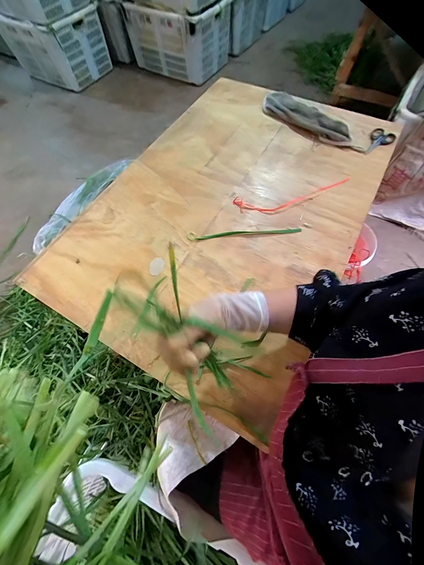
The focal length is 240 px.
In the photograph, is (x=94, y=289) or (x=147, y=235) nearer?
(x=94, y=289)

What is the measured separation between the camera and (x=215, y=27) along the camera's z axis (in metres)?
1.633

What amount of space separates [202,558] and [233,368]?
44.1 cm

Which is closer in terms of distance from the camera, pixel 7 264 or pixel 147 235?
pixel 147 235

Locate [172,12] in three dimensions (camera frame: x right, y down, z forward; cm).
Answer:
(-24.7, -166.6, 150.2)

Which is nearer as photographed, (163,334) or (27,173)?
(163,334)

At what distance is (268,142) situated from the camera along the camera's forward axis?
0.730 m

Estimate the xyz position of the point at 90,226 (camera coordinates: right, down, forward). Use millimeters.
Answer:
(-297, -136, 593)

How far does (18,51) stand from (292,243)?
273.3 cm

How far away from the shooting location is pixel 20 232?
1.266m

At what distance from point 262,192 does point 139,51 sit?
215.5 cm

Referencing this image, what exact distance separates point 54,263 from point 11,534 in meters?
0.519

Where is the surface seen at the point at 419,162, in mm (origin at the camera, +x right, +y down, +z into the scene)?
(977, -566, 1144)

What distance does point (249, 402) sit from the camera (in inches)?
16.23

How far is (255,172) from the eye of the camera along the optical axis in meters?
0.659

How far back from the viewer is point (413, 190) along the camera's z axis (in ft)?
3.941

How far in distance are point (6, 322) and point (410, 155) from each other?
196.8cm

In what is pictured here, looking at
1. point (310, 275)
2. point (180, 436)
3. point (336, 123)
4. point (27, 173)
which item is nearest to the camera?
point (180, 436)

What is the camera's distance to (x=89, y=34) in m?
1.711

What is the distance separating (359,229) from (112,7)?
2.402m

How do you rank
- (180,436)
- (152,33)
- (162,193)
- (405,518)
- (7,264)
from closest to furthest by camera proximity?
1. (405,518)
2. (180,436)
3. (162,193)
4. (7,264)
5. (152,33)

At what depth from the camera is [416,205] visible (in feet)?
4.046

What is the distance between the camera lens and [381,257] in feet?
3.890
